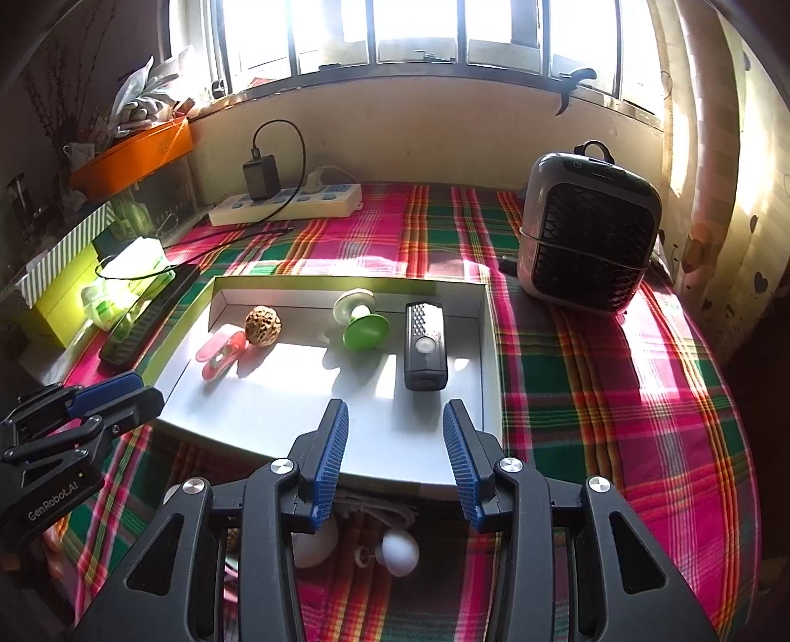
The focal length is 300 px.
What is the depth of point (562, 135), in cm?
36.3
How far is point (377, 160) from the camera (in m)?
0.461
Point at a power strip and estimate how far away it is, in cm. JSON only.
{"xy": [335, 201], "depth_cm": 37.8}
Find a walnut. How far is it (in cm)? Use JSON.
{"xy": [261, 326], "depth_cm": 21.6}
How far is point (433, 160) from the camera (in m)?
0.448
